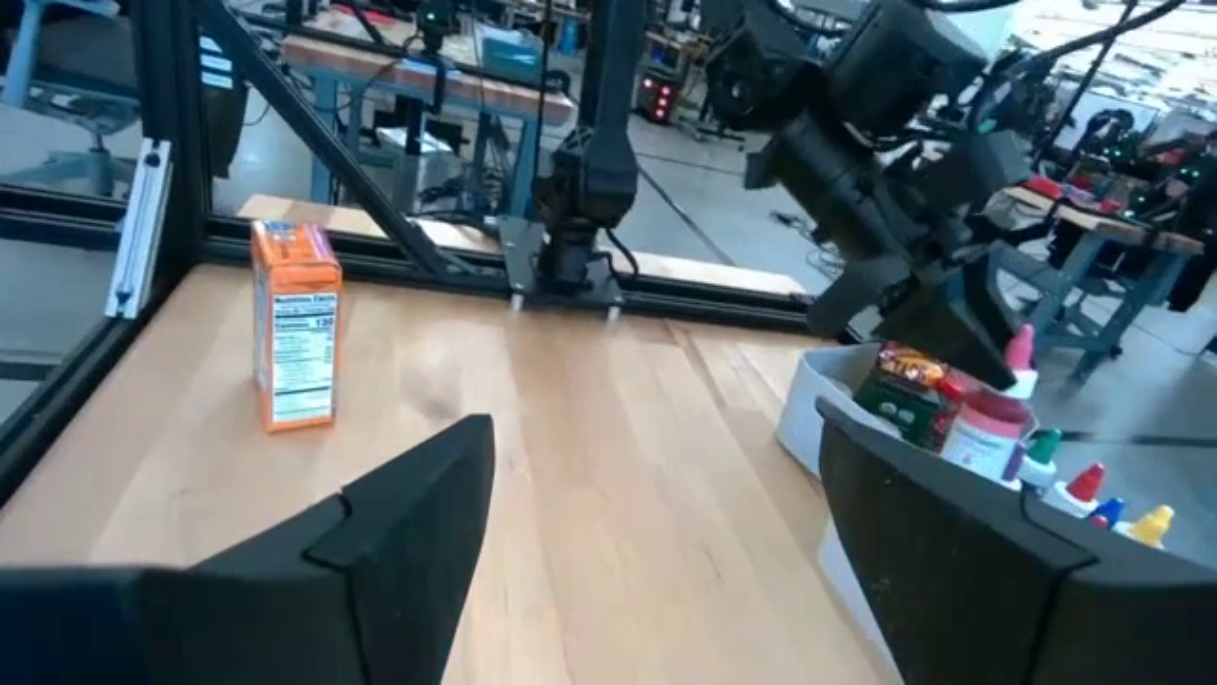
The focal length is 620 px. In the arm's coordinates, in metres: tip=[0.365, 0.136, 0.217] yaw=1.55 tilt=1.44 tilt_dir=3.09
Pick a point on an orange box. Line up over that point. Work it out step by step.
Orange box: at (297, 273)
Spot straight below the gripper: below the picture
Error right in the picture ~ -0.173 m
Error up in the picture ~ 0.248 m
Picture right, in the arm's axes = (cos(yaw), sin(yaw)) = (cos(1.55), sin(1.55)) = (0.021, 1.000)
Picture up, in the arm's axes = (-sin(yaw), cos(yaw)) = (-1.000, 0.021)
Move = error right * picture right + error up * picture up = -0.173 * (0.021, 1.000) + 0.248 * (-1.000, 0.021) = (-0.252, -0.168) m
Goal = tip + move = (0.365, 0.136) + (-0.252, -0.168) = (0.113, -0.032) m
Distance to move = sqrt((-0.252)**2 + (-0.168)**2) = 0.303 m
Lined up before the move (within 0.02 m)? 0.303 >= 0.02, so no
